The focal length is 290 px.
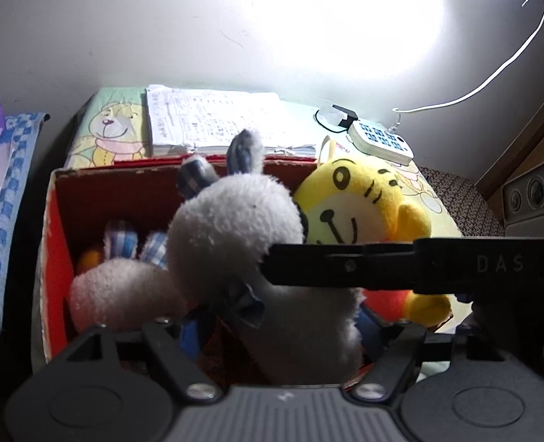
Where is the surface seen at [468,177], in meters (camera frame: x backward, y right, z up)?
(-1.235, 1.014, 0.239)

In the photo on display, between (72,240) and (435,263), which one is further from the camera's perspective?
(72,240)

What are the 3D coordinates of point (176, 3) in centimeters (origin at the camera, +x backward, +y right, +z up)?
(-40.3, -18.3, 40.6)

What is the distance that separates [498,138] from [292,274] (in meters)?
1.488

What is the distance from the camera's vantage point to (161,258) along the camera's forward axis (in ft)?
0.729

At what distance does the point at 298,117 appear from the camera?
2.050 feet

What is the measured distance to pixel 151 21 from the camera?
0.416m

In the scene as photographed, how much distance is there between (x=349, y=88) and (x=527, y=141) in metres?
1.152

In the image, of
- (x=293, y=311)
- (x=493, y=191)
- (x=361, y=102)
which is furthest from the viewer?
(x=493, y=191)

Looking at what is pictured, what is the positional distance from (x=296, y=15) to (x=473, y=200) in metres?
1.094

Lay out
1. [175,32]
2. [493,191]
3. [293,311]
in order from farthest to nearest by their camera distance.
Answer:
[493,191] → [175,32] → [293,311]

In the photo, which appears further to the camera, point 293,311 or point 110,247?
point 110,247

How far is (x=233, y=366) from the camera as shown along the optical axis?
0.217 m

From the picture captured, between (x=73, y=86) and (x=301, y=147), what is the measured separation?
1.624 ft

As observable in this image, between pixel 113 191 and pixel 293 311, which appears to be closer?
pixel 293 311

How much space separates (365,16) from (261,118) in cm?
35.3

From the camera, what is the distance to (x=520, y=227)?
0.450ft

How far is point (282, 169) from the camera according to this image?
262 millimetres

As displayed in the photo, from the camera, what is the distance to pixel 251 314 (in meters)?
0.110

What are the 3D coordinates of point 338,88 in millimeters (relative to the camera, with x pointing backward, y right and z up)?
(-670, 166, 340)

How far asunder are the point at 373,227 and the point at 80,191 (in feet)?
0.749

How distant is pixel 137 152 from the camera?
38.8cm

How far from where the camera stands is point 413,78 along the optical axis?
2.258 feet
